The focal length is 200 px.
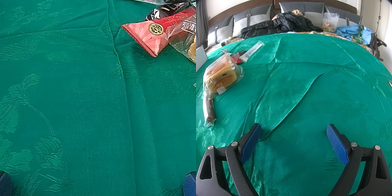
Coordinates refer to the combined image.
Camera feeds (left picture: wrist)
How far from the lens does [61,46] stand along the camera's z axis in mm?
192

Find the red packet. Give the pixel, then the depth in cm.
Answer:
(154,32), 17.7 cm

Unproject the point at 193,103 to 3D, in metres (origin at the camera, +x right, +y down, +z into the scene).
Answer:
(0.075, 0.003, 0.147)

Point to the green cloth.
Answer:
(45, 103)

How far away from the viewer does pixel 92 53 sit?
0.606 feet

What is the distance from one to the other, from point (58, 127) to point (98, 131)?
2.7 centimetres

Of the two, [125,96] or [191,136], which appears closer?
[191,136]

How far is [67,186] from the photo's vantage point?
107 millimetres

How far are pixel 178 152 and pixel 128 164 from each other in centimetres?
3.5

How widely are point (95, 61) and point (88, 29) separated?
5.7 centimetres

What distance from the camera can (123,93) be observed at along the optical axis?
0.497 ft

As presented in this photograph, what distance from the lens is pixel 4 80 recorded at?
0.536 feet

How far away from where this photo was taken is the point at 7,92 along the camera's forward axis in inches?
6.06

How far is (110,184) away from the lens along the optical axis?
0.108 metres

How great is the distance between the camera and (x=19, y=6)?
0.268m

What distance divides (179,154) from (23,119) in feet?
0.358

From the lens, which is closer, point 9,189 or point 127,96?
point 9,189

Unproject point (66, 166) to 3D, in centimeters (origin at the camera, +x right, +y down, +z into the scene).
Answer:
(-1.9, 4.0, 11.5)

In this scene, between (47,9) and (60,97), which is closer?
(60,97)
